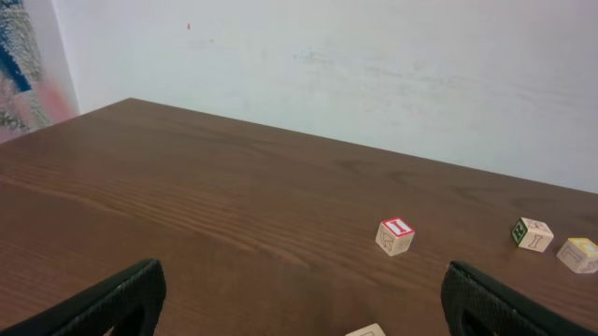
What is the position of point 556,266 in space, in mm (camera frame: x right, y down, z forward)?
(309, 119, 364)

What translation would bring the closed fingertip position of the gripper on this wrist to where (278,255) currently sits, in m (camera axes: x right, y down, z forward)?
(-0.024, 0.063, 0.242)

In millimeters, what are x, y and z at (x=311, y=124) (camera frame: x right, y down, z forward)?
(22, -98, 678)

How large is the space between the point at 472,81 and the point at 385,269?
1.366 ft

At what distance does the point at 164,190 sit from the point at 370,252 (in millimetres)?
286

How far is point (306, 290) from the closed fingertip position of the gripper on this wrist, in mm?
223

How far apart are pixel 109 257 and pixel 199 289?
4.15 inches

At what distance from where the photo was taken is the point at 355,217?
41.0 centimetres

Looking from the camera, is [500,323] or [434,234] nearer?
[500,323]

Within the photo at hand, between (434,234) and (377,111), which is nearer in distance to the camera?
(434,234)

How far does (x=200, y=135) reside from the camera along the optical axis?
585mm

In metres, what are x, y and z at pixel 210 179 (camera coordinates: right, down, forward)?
(-0.136, 0.017, 0.455)

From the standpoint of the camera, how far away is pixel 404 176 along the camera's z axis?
1.715ft

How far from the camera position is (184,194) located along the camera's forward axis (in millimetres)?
415

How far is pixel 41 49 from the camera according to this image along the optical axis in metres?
0.726

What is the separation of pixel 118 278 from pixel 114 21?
81.5cm

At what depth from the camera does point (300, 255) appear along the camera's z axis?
13.39 inches

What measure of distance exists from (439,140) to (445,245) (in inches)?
11.90

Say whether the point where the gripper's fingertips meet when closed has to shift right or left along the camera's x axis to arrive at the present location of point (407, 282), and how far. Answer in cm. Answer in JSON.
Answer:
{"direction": "right", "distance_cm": 11.4}

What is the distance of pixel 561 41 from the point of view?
0.497 m

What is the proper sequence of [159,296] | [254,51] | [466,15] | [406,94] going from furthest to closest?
1. [254,51]
2. [406,94]
3. [466,15]
4. [159,296]

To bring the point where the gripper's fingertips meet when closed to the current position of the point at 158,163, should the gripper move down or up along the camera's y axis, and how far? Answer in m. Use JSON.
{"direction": "up", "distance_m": 0.041}

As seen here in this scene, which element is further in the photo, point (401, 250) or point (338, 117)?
point (338, 117)

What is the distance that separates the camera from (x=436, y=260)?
35.3 centimetres

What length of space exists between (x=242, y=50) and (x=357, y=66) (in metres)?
0.246

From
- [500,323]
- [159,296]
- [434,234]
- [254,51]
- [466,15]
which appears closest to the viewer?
[500,323]

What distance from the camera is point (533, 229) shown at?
1.256ft
